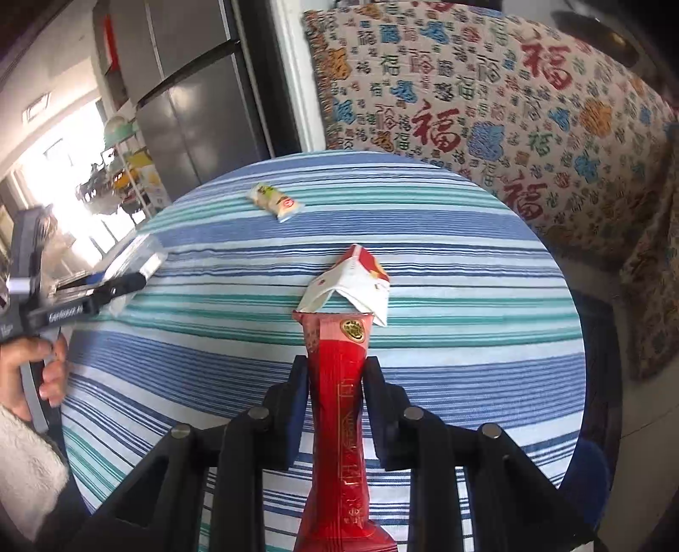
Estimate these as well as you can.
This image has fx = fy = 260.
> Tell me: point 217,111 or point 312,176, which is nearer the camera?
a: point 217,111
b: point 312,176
b: point 312,176
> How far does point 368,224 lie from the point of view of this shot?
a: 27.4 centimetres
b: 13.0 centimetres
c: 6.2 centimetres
a: 27.4 centimetres
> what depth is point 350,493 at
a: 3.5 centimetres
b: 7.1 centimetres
b: 7.1 centimetres
